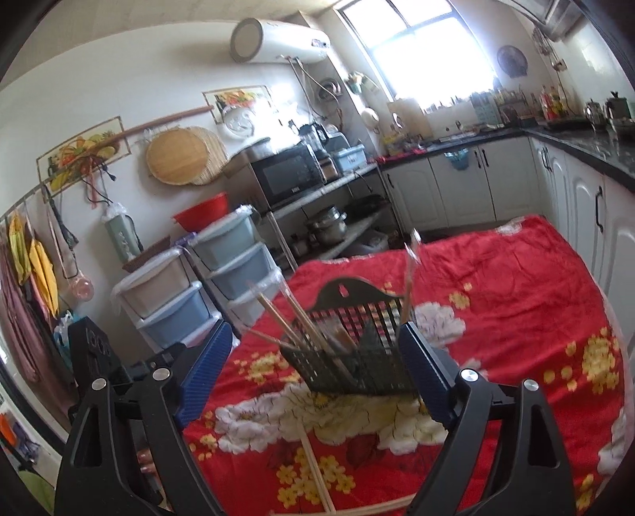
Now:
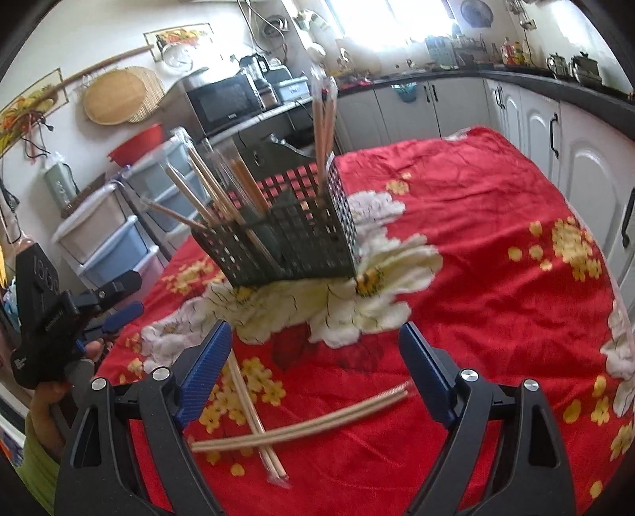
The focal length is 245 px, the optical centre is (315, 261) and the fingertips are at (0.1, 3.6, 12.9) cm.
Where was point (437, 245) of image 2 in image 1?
[489, 370]
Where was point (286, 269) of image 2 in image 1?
[361, 385]
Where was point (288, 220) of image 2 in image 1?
[371, 358]
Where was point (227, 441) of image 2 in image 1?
[302, 514]
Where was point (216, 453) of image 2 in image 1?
out of view
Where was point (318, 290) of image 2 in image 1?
[388, 408]
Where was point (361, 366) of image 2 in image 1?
[416, 469]
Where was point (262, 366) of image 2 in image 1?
[337, 463]
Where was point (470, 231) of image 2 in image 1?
[517, 354]
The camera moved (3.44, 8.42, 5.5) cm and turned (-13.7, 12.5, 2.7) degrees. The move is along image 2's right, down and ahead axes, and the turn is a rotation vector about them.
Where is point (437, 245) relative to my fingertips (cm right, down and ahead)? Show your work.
Same point in image 1: (489, 370)
Lens distortion: too large to triangulate
Depth: about 24.3 cm
Right of the camera: about 13.4 cm
Down from the camera: about -1.7 cm
Offset = (right, down, depth) - fingertips = (13.4, -1.7, 24.3) - (0.1, 3.6, 12.9) = (13.3, -5.3, 11.4) cm
Between the fingers? no
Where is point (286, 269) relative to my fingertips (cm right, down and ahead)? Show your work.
Same point in image 1: (361, 385)
Lens distortion: too large to triangulate
Depth: about 28.7 cm
Right of the camera = (x - centre x) * depth / focal length = (286 - 315) * 28.7 / 245 = -3.4 cm
Down from the camera = (y - centre y) * depth / focal length = (269 - 261) * 28.7 / 245 = 0.9 cm
Offset = (right, down, depth) - fingertips = (-3.4, 0.9, 28.7) - (0.1, 3.6, 12.9) = (-3.5, -2.7, 15.8) cm
Between the fingers? no
